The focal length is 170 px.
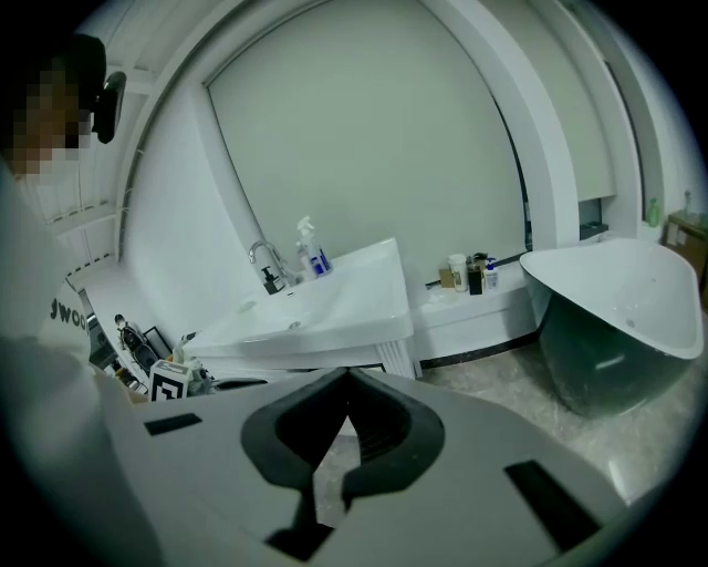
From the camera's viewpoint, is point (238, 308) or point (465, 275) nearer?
point (465, 275)

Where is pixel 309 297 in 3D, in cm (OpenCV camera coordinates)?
(-18.8, 5.0, 71.5)

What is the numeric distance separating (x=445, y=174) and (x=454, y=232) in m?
0.291

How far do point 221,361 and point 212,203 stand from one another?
2.831 ft

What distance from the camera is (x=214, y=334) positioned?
61.3cm

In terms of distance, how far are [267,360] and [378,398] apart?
18.01 inches

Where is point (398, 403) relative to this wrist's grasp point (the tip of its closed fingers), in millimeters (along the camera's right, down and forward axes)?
(28, 0, -42)

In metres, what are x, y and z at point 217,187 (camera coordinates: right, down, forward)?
(-0.753, -0.549, 0.702)

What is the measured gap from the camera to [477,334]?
747 mm

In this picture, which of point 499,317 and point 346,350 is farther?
point 499,317

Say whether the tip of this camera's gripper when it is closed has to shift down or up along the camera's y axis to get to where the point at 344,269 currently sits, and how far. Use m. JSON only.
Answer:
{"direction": "up", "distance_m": 0.120}

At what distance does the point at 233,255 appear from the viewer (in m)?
0.859

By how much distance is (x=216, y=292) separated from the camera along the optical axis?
1039 millimetres

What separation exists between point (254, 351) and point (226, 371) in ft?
1.361

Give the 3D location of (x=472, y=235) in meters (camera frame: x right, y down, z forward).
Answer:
(0.635, -0.266, 0.748)

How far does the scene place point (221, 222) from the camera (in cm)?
78.4

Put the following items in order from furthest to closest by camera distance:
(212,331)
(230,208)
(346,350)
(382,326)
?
(230,208) > (212,331) > (346,350) > (382,326)

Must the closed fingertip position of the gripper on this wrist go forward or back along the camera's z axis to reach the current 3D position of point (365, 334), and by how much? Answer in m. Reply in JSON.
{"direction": "forward", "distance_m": 0.153}

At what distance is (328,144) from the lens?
68.9 centimetres

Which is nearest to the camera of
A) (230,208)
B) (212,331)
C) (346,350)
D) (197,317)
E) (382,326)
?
(382,326)

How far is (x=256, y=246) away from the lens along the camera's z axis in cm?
62.5

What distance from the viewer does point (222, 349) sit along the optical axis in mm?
413

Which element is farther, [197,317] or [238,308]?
[197,317]

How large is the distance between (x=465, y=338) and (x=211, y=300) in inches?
69.11

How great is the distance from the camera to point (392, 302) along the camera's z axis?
273 millimetres

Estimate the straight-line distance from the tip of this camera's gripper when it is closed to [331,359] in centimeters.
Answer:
27.8

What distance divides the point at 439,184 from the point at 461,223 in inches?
8.88
